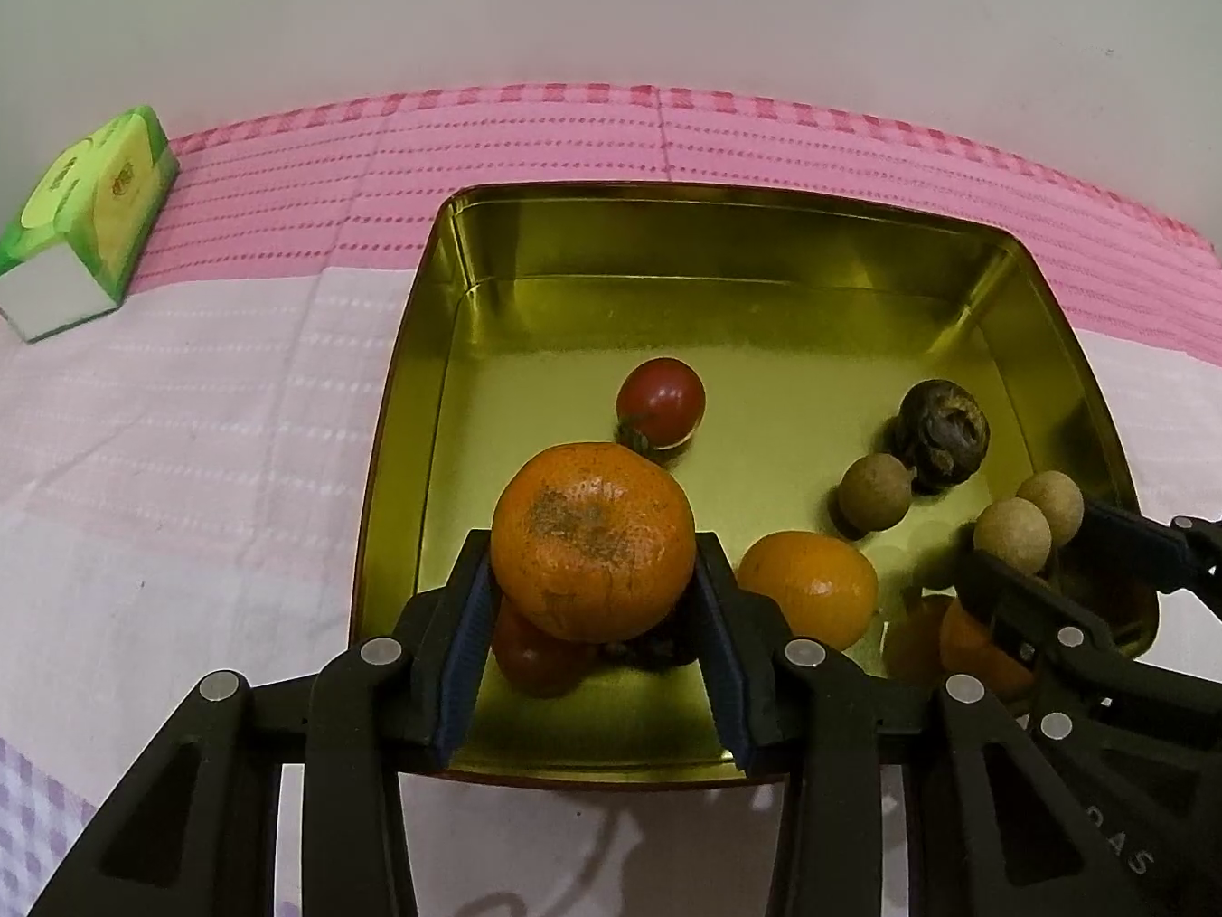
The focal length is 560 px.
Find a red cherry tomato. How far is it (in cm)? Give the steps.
Pixel: (662, 401)
Edges: (621, 385), (695, 428)
Apparent size = √((695 − 621)² + (428 − 385)²) = 86 px
True size ≈ 2.6 cm
Distance from the camera = focal length × true size ÷ apparent size = 560 × 2.6 ÷ 86 = 16.9 cm
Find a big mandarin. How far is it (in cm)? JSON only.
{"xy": [594, 544], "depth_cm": 9.6}
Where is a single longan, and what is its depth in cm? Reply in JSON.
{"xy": [877, 495], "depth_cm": 15.1}
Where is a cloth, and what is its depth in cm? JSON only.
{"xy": [136, 422], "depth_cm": 18.3}
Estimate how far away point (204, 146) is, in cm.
29.4
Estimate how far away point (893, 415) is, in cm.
18.7
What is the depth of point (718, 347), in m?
0.202
